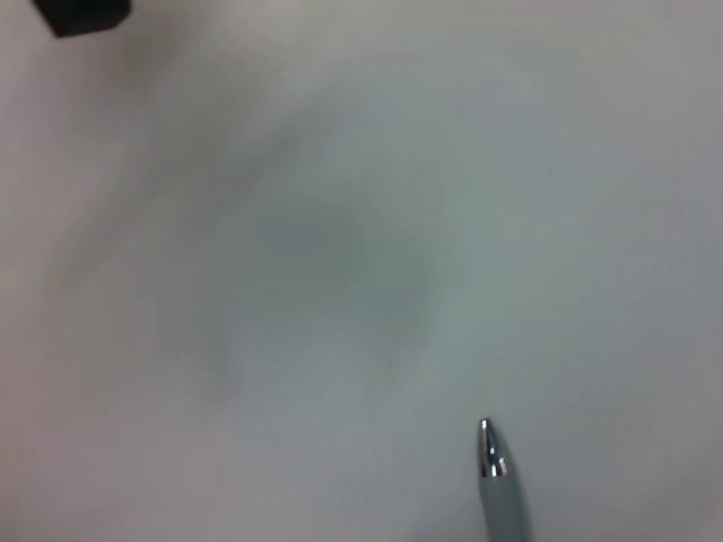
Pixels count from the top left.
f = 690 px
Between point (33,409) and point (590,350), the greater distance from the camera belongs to point (33,409).
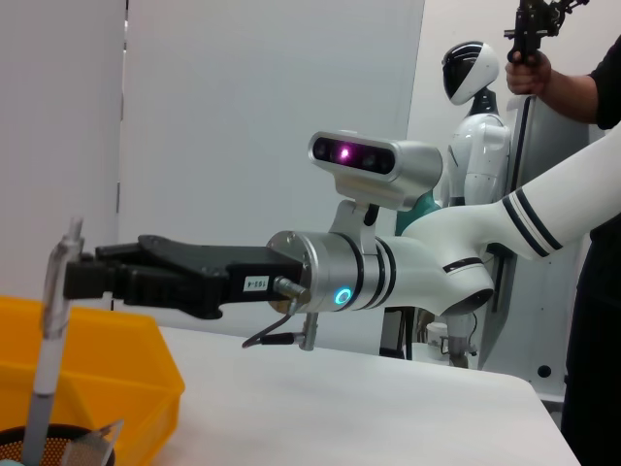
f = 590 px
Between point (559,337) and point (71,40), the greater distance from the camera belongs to point (559,337).
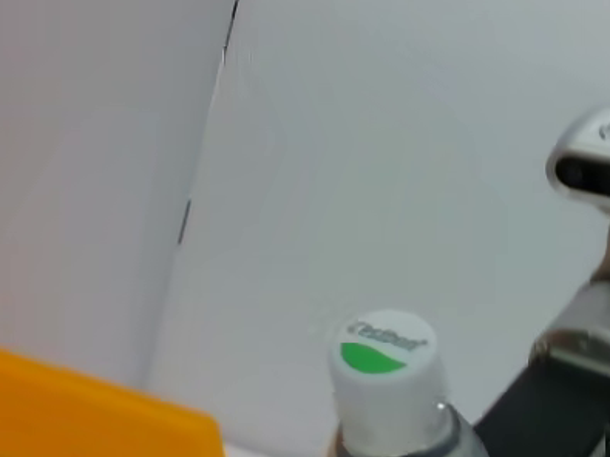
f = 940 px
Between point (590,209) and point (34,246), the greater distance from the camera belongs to point (590,209).
